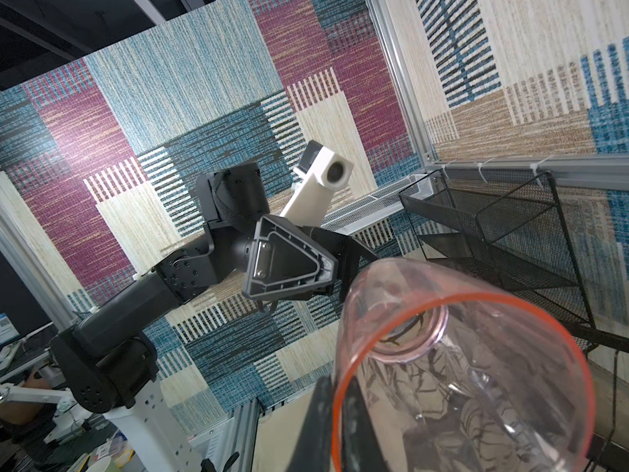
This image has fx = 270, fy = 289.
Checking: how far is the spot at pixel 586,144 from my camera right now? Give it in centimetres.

It's roughly 34.7 centimetres from the lens.

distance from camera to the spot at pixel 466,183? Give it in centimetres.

56.9 centimetres, roughly.

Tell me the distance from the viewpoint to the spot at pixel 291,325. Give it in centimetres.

I'd say 83.1 centimetres.

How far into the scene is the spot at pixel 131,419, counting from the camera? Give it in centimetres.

The depth is 44.8 centimetres.

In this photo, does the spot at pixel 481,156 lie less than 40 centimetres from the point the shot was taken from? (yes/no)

No

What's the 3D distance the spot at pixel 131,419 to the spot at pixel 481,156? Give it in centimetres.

That's roughly 76.8 centimetres.

